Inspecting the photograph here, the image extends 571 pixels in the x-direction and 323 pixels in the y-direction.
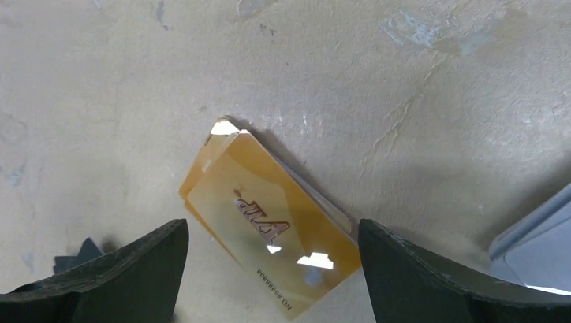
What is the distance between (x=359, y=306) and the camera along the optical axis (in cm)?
16.9

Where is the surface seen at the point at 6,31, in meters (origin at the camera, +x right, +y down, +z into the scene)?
(-0.213, -0.100, 0.255)

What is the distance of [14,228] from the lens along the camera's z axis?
27.8cm

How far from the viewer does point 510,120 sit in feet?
0.45

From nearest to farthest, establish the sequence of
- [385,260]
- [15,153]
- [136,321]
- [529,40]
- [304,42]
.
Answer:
1. [136,321]
2. [385,260]
3. [529,40]
4. [304,42]
5. [15,153]

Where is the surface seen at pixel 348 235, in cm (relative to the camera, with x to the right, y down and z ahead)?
(2.9, 3.4, 15.6)

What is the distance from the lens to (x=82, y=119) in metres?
0.23

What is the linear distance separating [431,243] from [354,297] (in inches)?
1.83

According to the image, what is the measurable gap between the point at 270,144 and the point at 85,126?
0.462ft

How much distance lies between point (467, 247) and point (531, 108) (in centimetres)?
6.2

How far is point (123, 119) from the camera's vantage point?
0.713ft

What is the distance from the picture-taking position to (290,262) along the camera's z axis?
16.6cm

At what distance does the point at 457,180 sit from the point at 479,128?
0.076ft

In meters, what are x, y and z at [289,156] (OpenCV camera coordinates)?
(0.002, -0.003, 0.175)

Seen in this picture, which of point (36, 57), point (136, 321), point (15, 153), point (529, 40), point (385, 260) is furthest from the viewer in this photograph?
point (15, 153)

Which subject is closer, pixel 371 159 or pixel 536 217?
pixel 536 217

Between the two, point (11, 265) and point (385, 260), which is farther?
point (11, 265)

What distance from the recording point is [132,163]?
21.8 centimetres

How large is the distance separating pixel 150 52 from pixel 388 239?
0.17 metres

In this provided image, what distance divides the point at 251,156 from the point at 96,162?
129mm

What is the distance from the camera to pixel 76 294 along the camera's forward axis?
63mm

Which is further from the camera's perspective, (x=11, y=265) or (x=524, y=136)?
(x=11, y=265)

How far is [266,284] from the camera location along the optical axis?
17.3 centimetres
